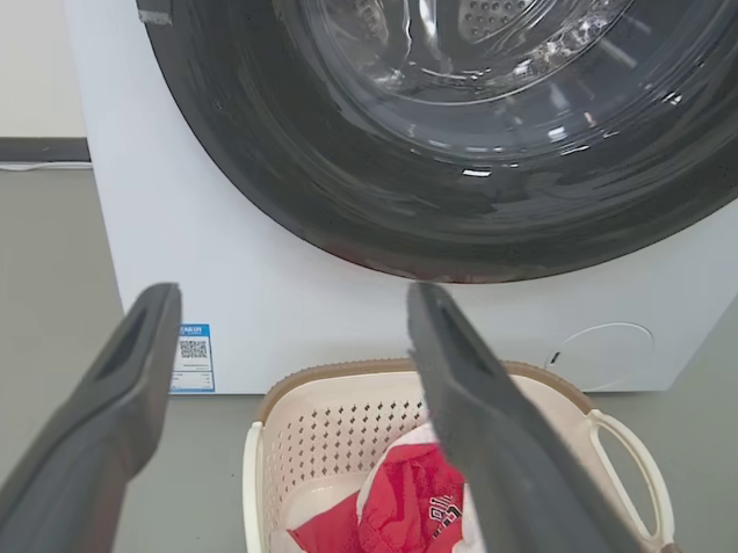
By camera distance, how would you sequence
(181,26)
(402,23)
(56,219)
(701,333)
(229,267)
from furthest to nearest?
(56,219), (701,333), (229,267), (402,23), (181,26)

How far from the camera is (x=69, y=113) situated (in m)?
0.919

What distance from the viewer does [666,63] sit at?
42.0 centimetres

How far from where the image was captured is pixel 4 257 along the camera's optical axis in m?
0.776

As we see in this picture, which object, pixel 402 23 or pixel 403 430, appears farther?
pixel 403 430

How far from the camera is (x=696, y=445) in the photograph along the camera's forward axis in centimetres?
68.2

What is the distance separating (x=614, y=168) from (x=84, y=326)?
2.041 ft

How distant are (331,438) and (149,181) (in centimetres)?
27.6

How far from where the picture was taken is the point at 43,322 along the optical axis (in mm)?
699

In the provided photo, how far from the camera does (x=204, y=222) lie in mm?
463

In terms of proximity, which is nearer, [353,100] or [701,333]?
[353,100]

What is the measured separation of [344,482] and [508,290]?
234 mm

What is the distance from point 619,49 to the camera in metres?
0.436

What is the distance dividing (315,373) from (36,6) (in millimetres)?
736

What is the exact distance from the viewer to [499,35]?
43.3 centimetres

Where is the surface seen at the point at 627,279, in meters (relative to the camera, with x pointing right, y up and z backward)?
(0.241, -0.002, -0.571)

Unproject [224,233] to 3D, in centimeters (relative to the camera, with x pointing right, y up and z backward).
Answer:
(-12.3, 3.6, -47.4)
